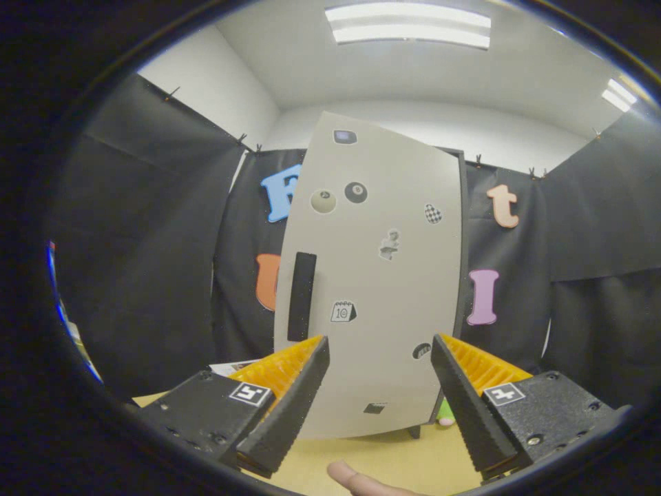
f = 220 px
(1) Let me know the depth of the spot at pixel (480, 190). Round it.
Solution: approximately 36 inches
(2) How far away does the shut cabinet door at (370, 275) sit from the point where this was shot? Round it.
Solution: approximately 14 inches
(3) If you measured straight from the spot at pixel (368, 353) to the shut cabinet door at (370, 275) with a ruler, what would you get? Round it.
Solution: approximately 6 inches
(4) What depth does the camera see the spot at pixel (439, 207) at? Round it.
Solution: approximately 17 inches
(5) How far into the scene is the spot at pixel (416, 116), counting from the camera? Round it.
Solution: approximately 58 inches
